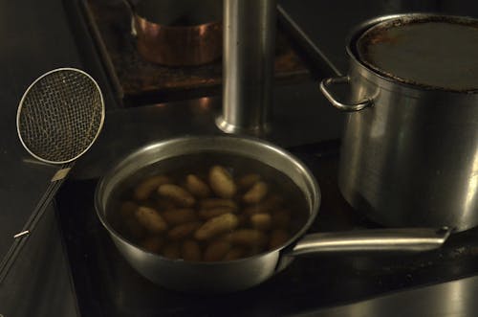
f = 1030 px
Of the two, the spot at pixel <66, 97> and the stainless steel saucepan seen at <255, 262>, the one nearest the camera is the stainless steel saucepan seen at <255, 262>.
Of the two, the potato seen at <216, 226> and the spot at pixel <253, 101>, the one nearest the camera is the potato seen at <216, 226>.
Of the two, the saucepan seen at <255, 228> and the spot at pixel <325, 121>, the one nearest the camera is the saucepan seen at <255, 228>.
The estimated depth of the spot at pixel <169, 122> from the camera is 1.6m.
